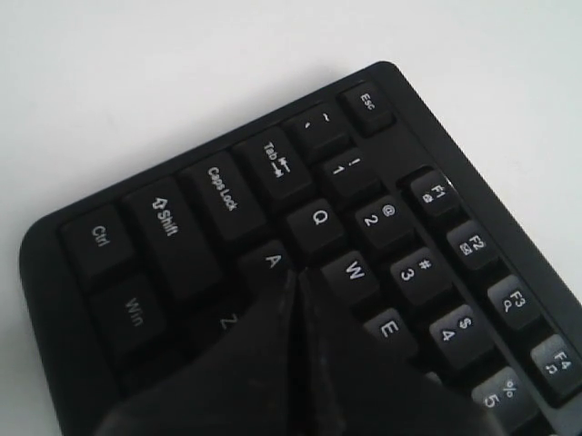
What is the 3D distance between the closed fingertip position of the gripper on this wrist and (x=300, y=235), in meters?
0.03

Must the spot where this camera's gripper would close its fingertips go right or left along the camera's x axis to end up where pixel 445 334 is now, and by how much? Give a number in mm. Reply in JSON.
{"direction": "right", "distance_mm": 41}

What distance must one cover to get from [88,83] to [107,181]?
0.139 ft

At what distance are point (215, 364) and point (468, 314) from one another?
0.281 ft

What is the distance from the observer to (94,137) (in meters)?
0.16

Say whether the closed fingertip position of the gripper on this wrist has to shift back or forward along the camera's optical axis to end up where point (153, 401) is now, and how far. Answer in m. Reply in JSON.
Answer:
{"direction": "back", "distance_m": 0.064}

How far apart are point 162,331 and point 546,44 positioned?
19.6 centimetres

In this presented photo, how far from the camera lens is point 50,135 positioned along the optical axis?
0.16 m

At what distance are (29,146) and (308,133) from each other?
0.326 ft

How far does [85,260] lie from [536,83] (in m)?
0.19

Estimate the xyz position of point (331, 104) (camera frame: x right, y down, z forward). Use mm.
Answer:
(14, -33, 154)

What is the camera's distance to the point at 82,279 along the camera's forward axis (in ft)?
0.42

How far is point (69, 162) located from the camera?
0.523 ft

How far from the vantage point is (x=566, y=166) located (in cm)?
17.6

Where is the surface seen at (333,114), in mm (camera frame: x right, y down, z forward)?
(14, -29, 151)

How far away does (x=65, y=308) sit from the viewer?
0.13m

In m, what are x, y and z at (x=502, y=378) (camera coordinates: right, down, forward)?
(0.057, 0.048, 0.122)

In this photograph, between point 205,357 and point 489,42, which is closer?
point 205,357

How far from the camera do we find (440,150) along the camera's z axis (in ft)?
0.49

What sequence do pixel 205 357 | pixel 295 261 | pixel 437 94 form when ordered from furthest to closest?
pixel 437 94, pixel 295 261, pixel 205 357

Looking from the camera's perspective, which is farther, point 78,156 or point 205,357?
point 78,156

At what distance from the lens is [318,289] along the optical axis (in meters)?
0.10

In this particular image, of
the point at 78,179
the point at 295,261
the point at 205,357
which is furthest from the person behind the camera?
the point at 78,179

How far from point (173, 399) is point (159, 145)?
122 millimetres

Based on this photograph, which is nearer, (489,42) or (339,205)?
(339,205)

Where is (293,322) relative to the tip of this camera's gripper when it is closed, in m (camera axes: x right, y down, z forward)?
(-0.001, -0.008, -0.025)

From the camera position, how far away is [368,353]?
0.07 meters
